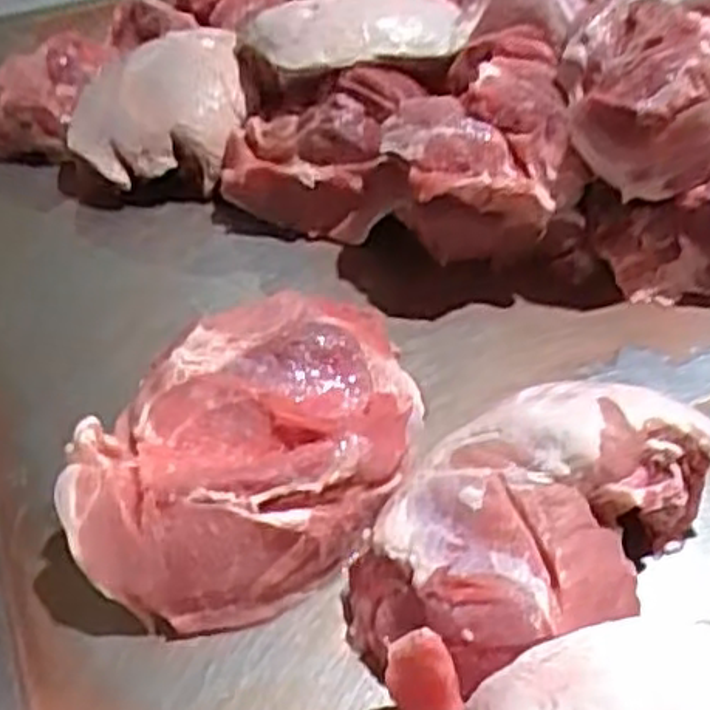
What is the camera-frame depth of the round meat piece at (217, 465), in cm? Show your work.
Edges: (87, 581), (386, 330)
Physical size across the view ≈ 30.0 cm
Size in the image = sqrt((386 - 87)^2 + (581 - 330)^2) = 390 px
Focal length ≈ 950 px
Depth = focal length * physical size / size in the image = 950 * 30.0 / 390 = 73.1 cm
